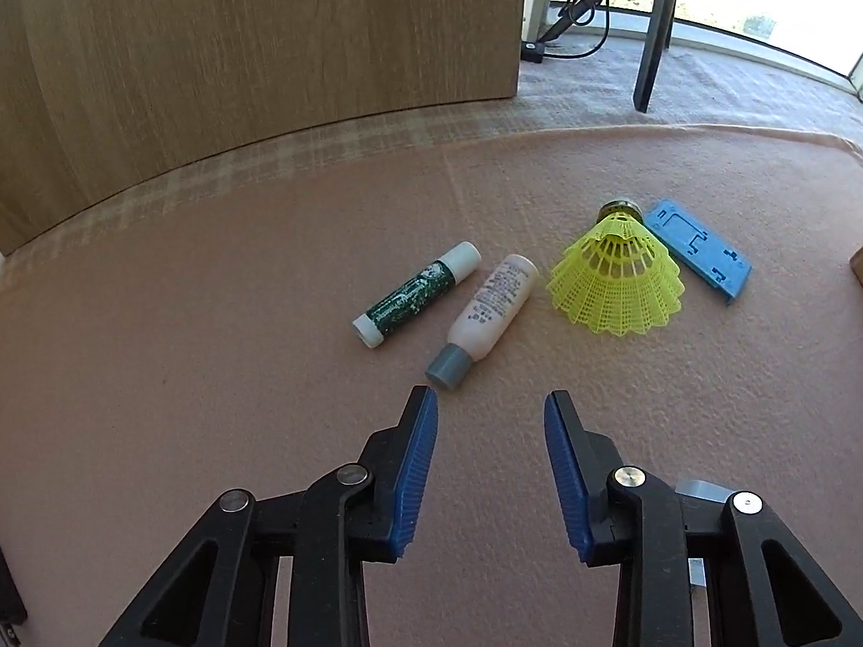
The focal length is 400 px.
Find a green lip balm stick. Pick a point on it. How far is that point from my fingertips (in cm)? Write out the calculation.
Where the fingertips would meet: pixel (490, 397), depth ≈ 13.1 cm
Green lip balm stick: pixel (407, 302), depth ≈ 18.1 cm
Ahead = object depth - fingertip depth = 18.1 - 13.1 = 5.0 cm
Right of the fingertips ≈ -3.8 cm
Down from the fingertips ≈ -3.0 cm
Distance = √(ahead² + right² + down²) = √(5.0² + (-3.8)² + (-3.0)²) = 7.0 cm
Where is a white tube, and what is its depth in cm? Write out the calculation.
Location: (504, 291)
Opposite edges: (464, 310), (500, 336)
Apparent size = √((500 - 464)² + (336 - 310)²) = 44 px
Actual size ≈ 2.0 cm
Depth = focal length × actual size / apparent size = 400 × 2.0 / 44 = 18.2 cm
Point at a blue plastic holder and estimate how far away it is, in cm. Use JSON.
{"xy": [725, 270], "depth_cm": 22.0}
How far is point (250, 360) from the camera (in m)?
0.172
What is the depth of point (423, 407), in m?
0.101
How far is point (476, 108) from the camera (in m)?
0.283
